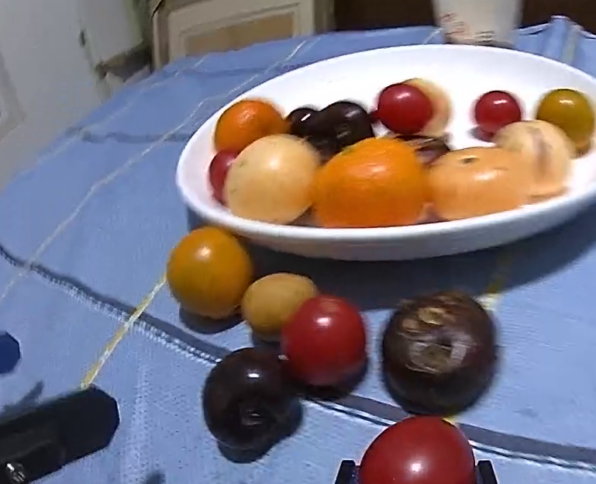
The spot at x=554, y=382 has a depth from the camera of 0.137 m.
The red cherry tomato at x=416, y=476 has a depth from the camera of 0.091 m.
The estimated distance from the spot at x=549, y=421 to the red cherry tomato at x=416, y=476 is 0.064 m.
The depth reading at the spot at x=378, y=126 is 0.240 m.
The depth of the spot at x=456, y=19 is 0.330 m.
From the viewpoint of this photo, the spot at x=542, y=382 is 0.138 m away.
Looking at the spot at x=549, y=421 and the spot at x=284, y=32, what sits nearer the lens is the spot at x=549, y=421.
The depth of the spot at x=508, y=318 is 0.164 m.
